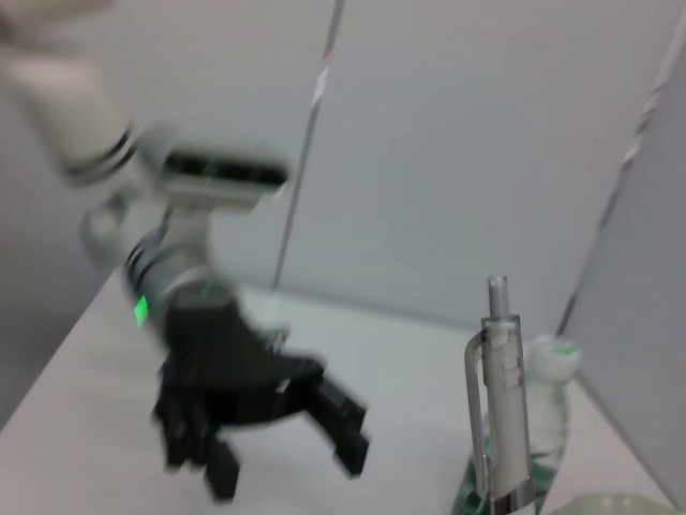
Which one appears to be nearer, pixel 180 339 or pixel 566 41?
pixel 180 339

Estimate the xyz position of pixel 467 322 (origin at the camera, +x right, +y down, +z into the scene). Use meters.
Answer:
(0.162, 0.088, 0.894)

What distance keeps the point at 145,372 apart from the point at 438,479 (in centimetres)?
28.1

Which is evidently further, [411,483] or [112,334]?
[112,334]

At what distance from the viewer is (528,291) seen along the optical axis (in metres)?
0.889

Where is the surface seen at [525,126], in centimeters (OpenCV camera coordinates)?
(21.6, -16.3, 80.2)

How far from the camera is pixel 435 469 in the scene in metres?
0.575

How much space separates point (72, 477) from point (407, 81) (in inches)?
21.64

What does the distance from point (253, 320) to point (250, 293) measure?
6.6cm

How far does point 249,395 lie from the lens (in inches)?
13.94

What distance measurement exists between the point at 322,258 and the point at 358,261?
4.9 cm

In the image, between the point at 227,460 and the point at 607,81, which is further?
the point at 607,81

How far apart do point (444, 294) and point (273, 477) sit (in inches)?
17.11

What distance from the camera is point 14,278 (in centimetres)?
84.0

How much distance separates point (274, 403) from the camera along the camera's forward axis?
361mm

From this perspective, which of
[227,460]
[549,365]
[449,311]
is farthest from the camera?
[449,311]

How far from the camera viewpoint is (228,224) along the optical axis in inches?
32.92

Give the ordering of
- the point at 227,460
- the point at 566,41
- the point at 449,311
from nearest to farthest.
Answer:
the point at 227,460
the point at 566,41
the point at 449,311

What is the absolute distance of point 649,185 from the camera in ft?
2.555

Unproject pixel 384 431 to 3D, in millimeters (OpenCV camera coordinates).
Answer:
(32, 162, 607)

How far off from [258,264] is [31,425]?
0.394m

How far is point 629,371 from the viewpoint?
2.427ft

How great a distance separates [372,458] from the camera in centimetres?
56.6
